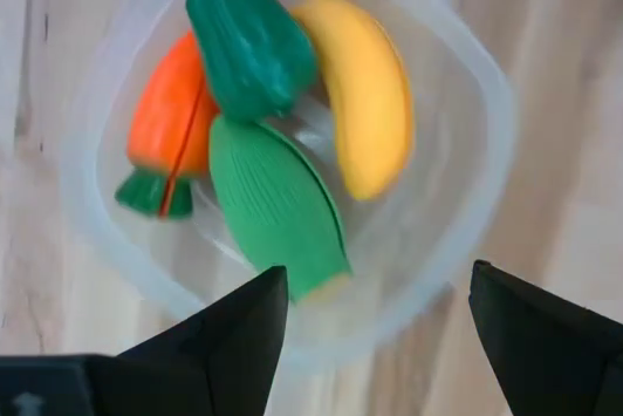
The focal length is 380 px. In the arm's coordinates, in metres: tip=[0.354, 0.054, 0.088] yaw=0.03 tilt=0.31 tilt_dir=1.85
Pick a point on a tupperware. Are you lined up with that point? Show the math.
Tupperware: at (466, 199)
Going straight down, the gripper lands at: (374, 241)
Offset right in the picture ~ 0.049 m
Offset up in the picture ~ 0.022 m
Picture right, in the arm's axes = (cos(yaw), sin(yaw)) = (cos(0.03), sin(0.03)) = (1.000, 0.030)
Picture up, in the arm's axes = (-sin(yaw), cos(yaw)) = (-0.030, 1.000)
Move = offset right * picture right + offset up * picture up = 0.049 * (1.000, 0.030) + 0.022 * (-0.030, 1.000) = (0.048, 0.023) m
Goal = tip + move = (0.354, 0.054) + (0.048, 0.023) = (0.402, 0.077) m
Distance to move = sqrt(0.048**2 + 0.023**2) = 0.053 m
Lined up (within 0.02 m)? 0.053 >= 0.02, so no
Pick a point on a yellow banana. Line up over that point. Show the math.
Yellow banana: at (363, 106)
Going straight down, the gripper lands at: (374, 241)
Offset right in the picture ~ -0.004 m
Offset up in the picture ~ 0.063 m
Picture right, in the arm's axes = (cos(yaw), sin(yaw)) = (cos(0.03), sin(0.03)) = (1.000, 0.030)
Picture up, in the arm's axes = (-sin(yaw), cos(yaw)) = (-0.030, 1.000)
Move = offset right * picture right + offset up * picture up = -0.004 * (1.000, 0.030) + 0.063 * (-0.030, 1.000) = (-0.006, 0.063) m
Goal = tip + move = (0.354, 0.054) + (-0.006, 0.063) = (0.348, 0.117) m
Distance to move = sqrt((-0.006)**2 + 0.063**2) = 0.063 m
Lined up before the move (within 0.02 m)? 0.063 >= 0.02, so no
